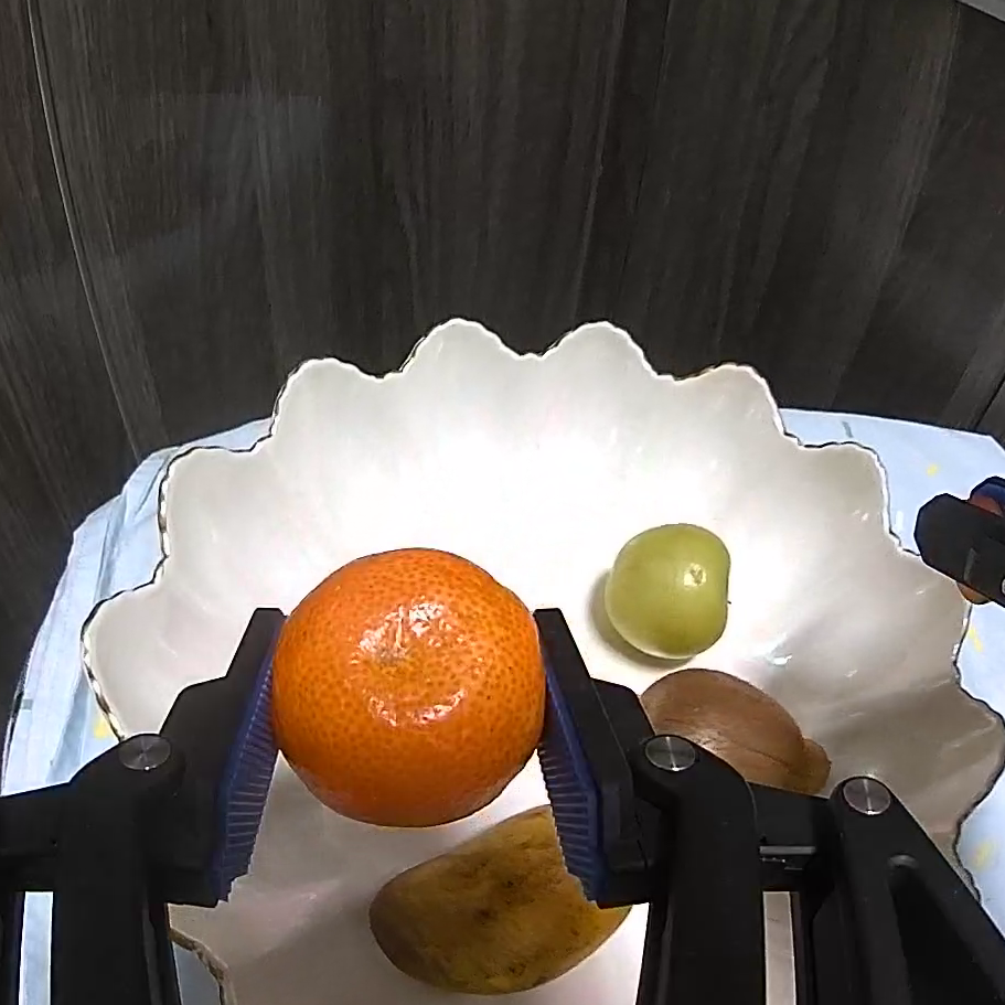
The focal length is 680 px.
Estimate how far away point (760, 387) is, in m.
0.248
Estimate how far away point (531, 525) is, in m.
0.272
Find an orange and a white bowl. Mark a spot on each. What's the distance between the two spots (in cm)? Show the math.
Orange: at (410, 661), depth ≈ 8.9 cm
White bowl: at (526, 467), depth ≈ 27.5 cm
Offset in the image plane ≈ 5.4 cm
Depth offset = 27.5 − 8.9 = 18.6 cm
Distance = √(offset in the image plane² + depth offset²) = √(5.4² + 18.6²) = 19.4 cm
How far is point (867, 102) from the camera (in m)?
0.336
